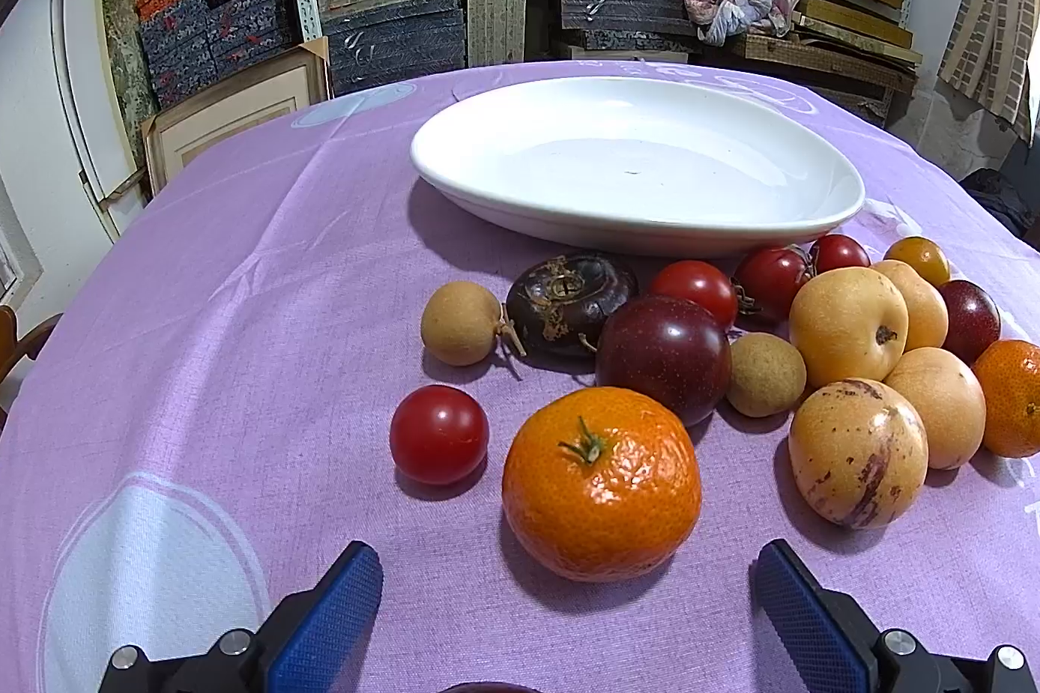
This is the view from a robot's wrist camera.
Question: Which one is closer up, the dark plum at (664, 358) or the white oval plate at (493, 193)?
1) the dark plum 2) the white oval plate
Answer: 1) the dark plum

Question: open gripper how much for the tangerine at (602, 481)?
1) 4.3 cm 2) 2.0 cm 3) 9.5 cm 4) 0.9 cm
Answer: 1) 4.3 cm

Question: Now determine: the tangerine at (602, 481) or the red cherry tomato at (438, 434), which is farther from the camera?
1) the red cherry tomato 2) the tangerine
Answer: 1) the red cherry tomato

